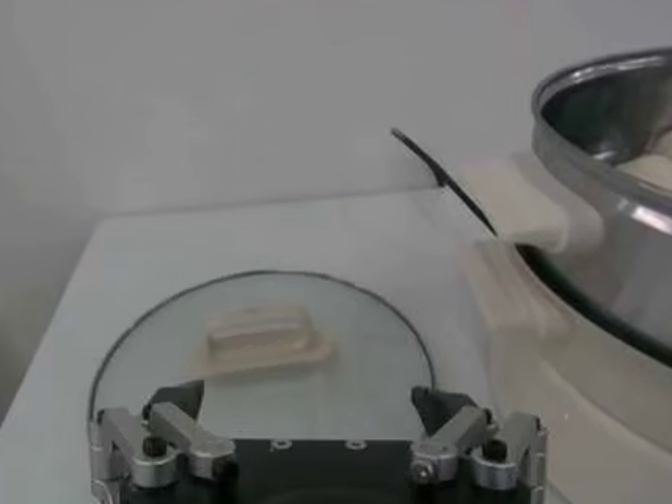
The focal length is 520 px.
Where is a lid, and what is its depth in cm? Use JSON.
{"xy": [313, 396], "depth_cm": 40.6}
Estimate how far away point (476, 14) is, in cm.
56.0
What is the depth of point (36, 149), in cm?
60.8
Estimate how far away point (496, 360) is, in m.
0.383
